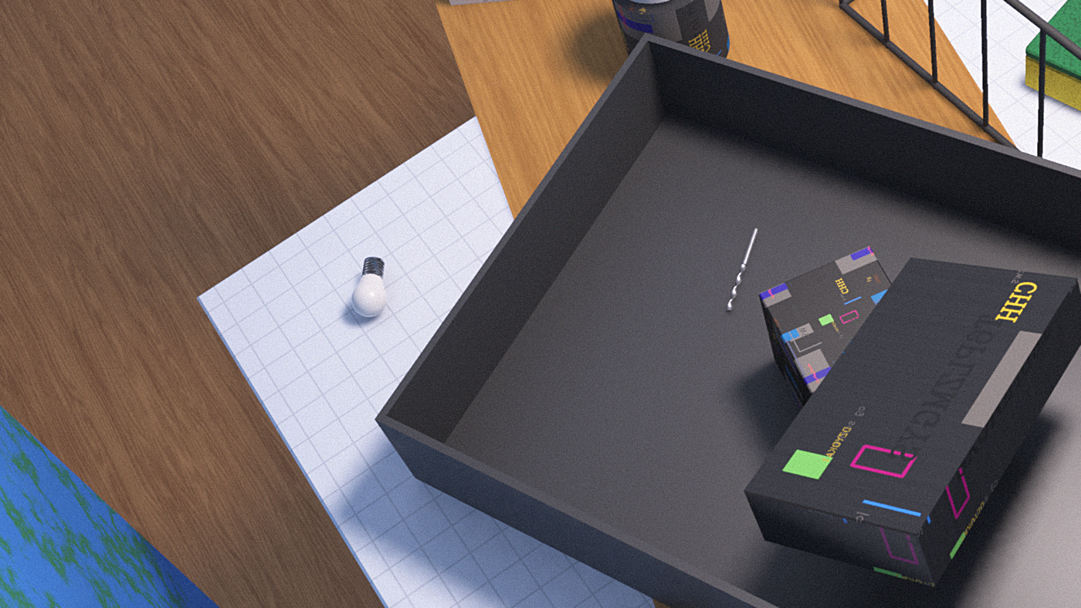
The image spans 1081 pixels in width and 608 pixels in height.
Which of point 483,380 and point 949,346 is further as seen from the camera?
point 483,380

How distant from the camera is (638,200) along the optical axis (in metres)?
1.016

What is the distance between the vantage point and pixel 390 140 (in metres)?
2.018

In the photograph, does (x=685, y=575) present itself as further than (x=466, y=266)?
No

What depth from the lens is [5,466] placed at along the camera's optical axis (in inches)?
37.94

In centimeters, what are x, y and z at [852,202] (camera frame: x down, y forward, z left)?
(-6.2, 97.7, -19.0)

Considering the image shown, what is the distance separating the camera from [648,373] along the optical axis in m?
0.947

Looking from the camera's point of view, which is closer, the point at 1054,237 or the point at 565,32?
the point at 1054,237

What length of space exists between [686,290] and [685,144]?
0.112m

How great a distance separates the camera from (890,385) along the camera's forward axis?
0.792 m

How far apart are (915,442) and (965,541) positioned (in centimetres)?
11.8

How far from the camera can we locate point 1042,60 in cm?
86.9

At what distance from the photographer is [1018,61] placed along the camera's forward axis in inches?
39.71

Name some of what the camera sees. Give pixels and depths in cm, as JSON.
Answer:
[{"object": "box", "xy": [919, 417], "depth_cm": 76.7}]

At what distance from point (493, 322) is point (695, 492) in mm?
159

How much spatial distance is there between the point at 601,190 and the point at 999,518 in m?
0.320

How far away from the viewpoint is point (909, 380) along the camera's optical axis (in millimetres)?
790

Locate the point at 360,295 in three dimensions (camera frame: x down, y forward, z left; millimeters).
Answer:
(-5, 1008, 113)
